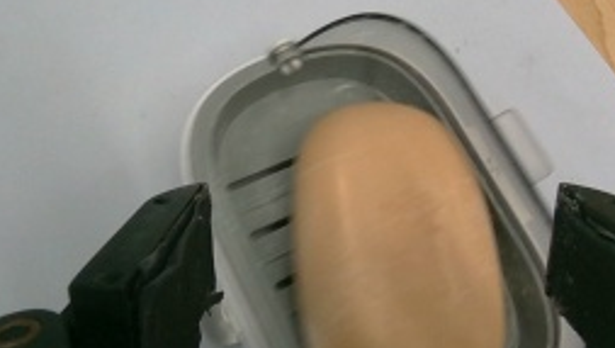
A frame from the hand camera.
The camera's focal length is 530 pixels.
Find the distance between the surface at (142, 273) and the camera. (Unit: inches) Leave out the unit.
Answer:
2.8
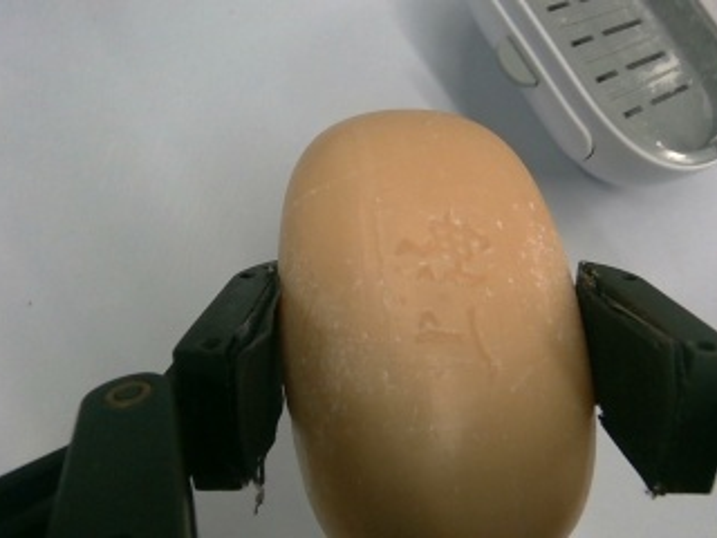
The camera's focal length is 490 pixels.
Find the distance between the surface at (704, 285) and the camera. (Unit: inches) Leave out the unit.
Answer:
7.7
